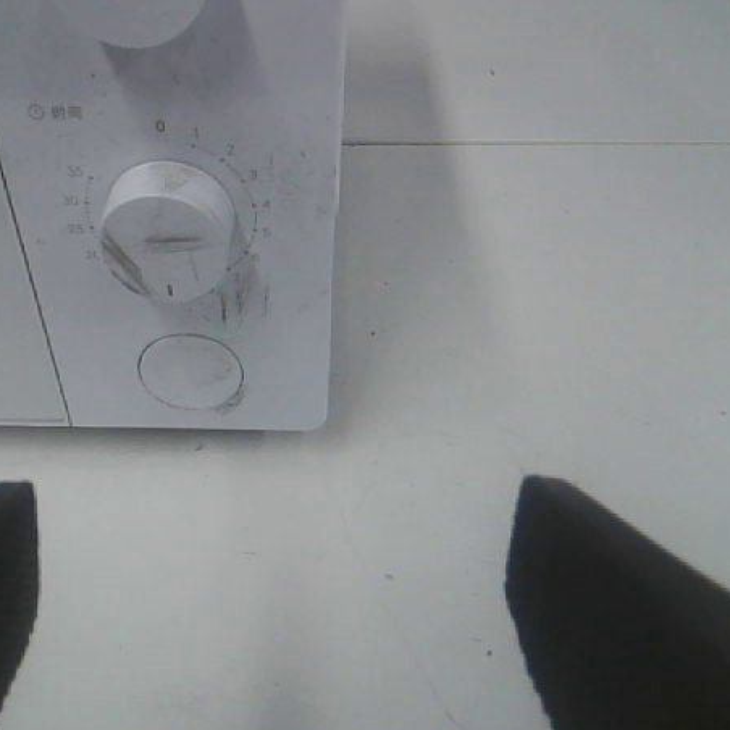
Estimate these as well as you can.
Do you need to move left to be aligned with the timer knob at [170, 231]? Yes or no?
yes
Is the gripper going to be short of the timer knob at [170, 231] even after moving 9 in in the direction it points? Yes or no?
no
